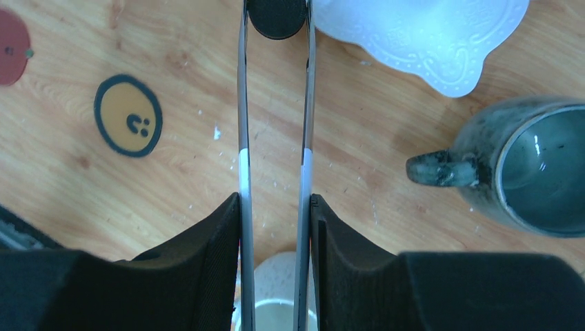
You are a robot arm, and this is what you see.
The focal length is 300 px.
(1) i need the depth for pixel [57, 221]
I need it in cm.
Solution: 36.6 cm
(2) Can you tell if pixel [52, 189] is closer to the camera than pixel [280, 166]? Return a boolean.
Solution: false
(3) What depth would a depth sensor at the camera report for pixel [336, 212], in cm?
Solution: 29.2 cm
(4) the depth at pixel [40, 230], in cm?
Solution: 37.4 cm
